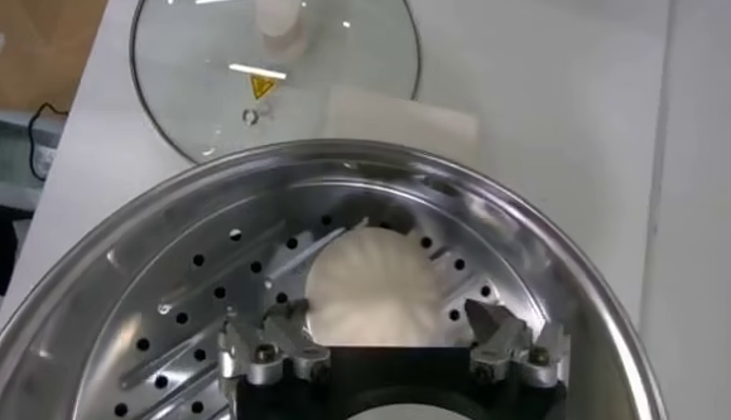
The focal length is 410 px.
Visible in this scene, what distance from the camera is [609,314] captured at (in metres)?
0.19

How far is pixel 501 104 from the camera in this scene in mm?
444

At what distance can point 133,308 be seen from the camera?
0.754ft

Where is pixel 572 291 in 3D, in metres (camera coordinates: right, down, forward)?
(0.103, 0.041, 0.204)

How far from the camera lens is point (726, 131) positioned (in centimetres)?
46.1

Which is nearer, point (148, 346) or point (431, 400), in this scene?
point (431, 400)

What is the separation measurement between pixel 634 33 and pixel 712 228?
237mm

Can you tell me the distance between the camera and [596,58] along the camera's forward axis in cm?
46.4

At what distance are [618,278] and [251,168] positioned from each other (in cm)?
40.5

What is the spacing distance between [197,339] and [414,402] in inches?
6.08

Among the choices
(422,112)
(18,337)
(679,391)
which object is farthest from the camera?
(679,391)

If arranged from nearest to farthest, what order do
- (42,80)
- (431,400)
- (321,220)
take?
(431,400)
(321,220)
(42,80)

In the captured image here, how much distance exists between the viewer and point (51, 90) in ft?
3.76

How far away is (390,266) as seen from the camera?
21.0 cm

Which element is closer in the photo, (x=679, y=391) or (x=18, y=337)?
(x=18, y=337)

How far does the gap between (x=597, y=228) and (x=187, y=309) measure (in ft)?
1.31

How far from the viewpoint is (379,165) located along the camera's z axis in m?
0.19

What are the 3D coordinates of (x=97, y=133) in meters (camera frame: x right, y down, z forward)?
(-0.257, -0.074, 0.396)

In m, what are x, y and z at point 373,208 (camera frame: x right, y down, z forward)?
(0.005, -0.001, 0.254)

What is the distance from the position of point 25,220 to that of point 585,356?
98.5cm

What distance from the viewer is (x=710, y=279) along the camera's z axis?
0.43 meters

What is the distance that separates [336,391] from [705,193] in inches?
19.50

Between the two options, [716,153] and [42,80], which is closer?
[716,153]
